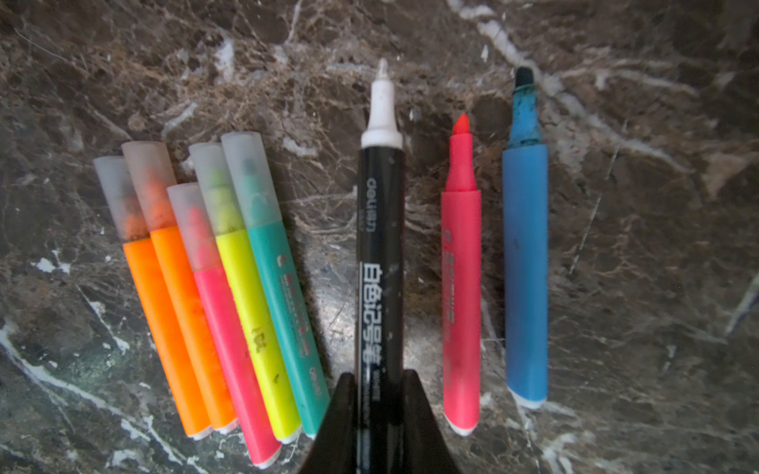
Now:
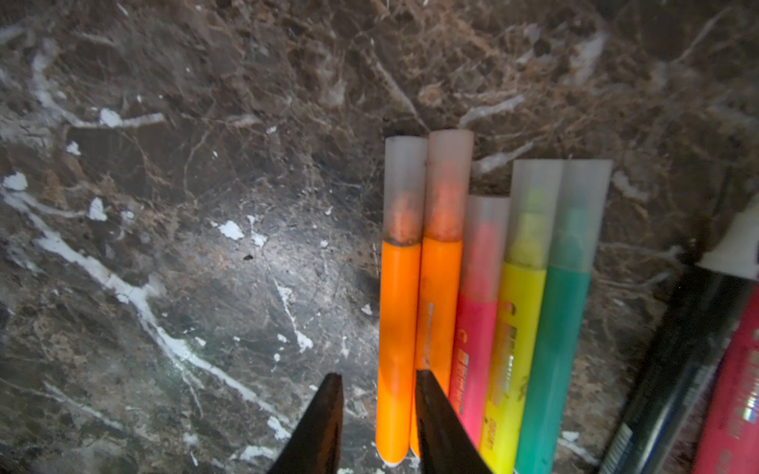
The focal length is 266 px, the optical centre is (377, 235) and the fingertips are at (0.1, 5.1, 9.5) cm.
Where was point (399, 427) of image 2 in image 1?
[188, 400]
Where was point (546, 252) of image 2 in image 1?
[237, 216]
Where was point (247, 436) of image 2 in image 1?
[111, 442]
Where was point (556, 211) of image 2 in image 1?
[231, 182]
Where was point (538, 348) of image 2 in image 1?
[262, 301]
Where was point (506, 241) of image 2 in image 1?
[208, 216]
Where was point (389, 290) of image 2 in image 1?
[140, 281]
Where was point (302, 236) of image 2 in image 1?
[92, 256]
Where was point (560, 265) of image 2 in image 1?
[252, 223]
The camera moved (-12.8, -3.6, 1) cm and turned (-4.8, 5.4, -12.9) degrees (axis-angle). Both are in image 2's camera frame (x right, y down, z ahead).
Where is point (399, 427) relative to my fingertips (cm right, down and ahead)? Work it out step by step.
Same point in image 1: (188, 400)
Lens distortion: small
Corrected for the turn = (188, 400) rotated by (4.8, -5.4, 12.9) degrees = (125, 333)
Shift in x = 125 - 399 = -274 px
Pixels from centre = 125 - 377 = -252 px
Depth = (focal length · move right - pixels from centre · move ahead) / shift = (266 · (-12.8) - (-252) · 1) / (-274) = (-3404.8 - (-252)) / (-274) = -3152.8 / (-274) = 11.5 cm
Right of the camera ≈ 0.9 cm
Down from the camera ≈ 7.7 cm
Offset = (right, down, depth) - fingertips = (0.9, 7.7, 11.5) - (0.1, 5.1, 9.5) = (0.8, 2.6, 2.0) cm
Between the fingers? no
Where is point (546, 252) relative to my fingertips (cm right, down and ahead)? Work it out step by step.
Same point in image 1: (237, 216)
Lens distortion: small
Corrected for the turn = (237, 216) rotated by (4.8, -5.4, 12.9) degrees = (212, 156)
Shift in x = 212 - 546 = -334 px
Pixels from centre = 212 - 377 = -165 px
Depth = (focal length · move right - pixels from centre · move ahead) / shift = (266 · (-12.8) - (-165) · 1) / (-334) = (-3404.8 - (-165)) / (-334) = -3239.8 / (-334) = 9.7 cm
Right of the camera = (x - centre x) · depth / focal length = (546 - 377) · 9.7 / 266 = 6.2 cm
Down from the camera = (y - centre y) · depth / focal length = (252 - 235) · 9.7 / 266 = 0.6 cm
Offset = (right, down, depth) - fingertips = (6.2, 0.6, 9.7) - (0.1, 5.1, 9.5) = (6.1, -4.5, 0.2) cm
Between the fingers? no
